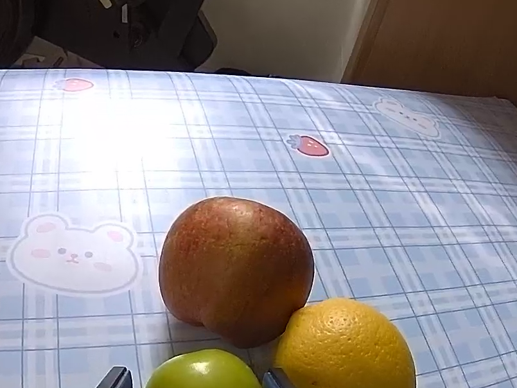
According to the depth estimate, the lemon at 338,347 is one hundred sixty-five millimetres from the camera.
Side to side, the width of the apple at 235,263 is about sixty-two millimetres.
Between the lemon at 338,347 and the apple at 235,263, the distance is forty-nine millimetres.
